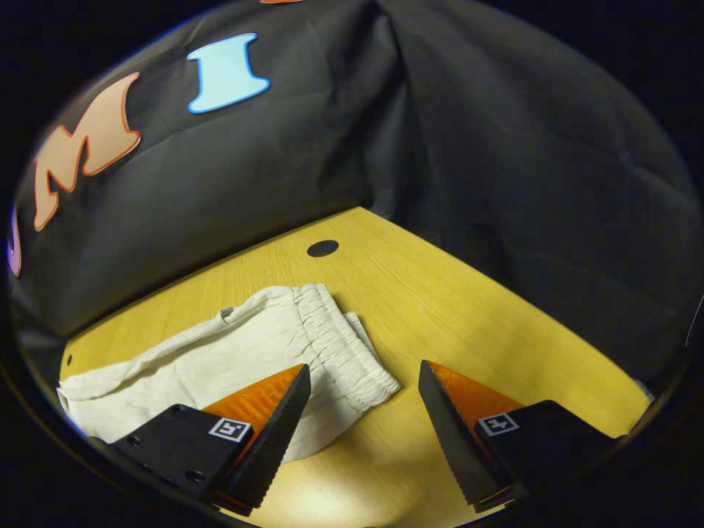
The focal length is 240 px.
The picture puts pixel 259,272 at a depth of 13.2in.
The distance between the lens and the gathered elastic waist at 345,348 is 6.4in.
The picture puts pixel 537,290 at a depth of 17.2in.
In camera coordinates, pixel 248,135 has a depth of 14.8in.
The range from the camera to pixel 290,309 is 8.1in.
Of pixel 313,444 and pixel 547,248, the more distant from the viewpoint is pixel 547,248.
